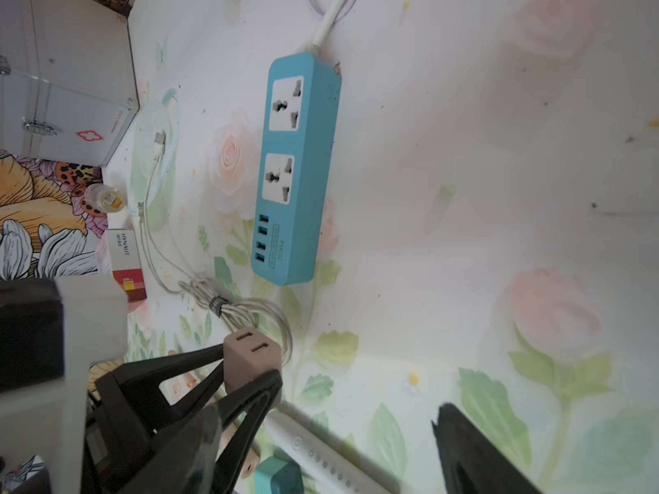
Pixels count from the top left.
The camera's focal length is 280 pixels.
What depth does the camera see point (502,98) at (millimetres)?
152 millimeters
I'm wondering how far point (528,159) is from point (464,122). Report lengths in millimetres.
40 millimeters
Judging by depth only, is point (528,159) nearer to the viewer than point (251,420)? Reply YES or NO.
YES
How much farther from the viewer is point (263,157) than point (464,122) (millimetres)?
69 millimeters
Compute the norm of the vector from point (263,157) to point (495,317). Report lengths in millimetres.
199 millimeters
Point (97,418) — depth (millimetres)?
146 millimeters
If I drew a straight line from point (251,420) to point (97,418), how long would it be (millimetres)?
83 millimeters
what depth is point (495,317) at
Report lengths in millimetres.
156 millimeters
